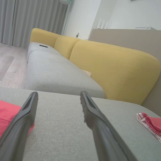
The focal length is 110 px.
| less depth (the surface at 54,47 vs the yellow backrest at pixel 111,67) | The yellow backrest at pixel 111,67. |
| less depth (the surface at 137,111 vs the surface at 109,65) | The surface at 137,111. |
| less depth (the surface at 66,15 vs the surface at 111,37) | The surface at 111,37. |
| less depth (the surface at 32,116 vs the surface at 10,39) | The surface at 32,116. |
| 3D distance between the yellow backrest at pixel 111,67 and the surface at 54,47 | 2.18 meters. |
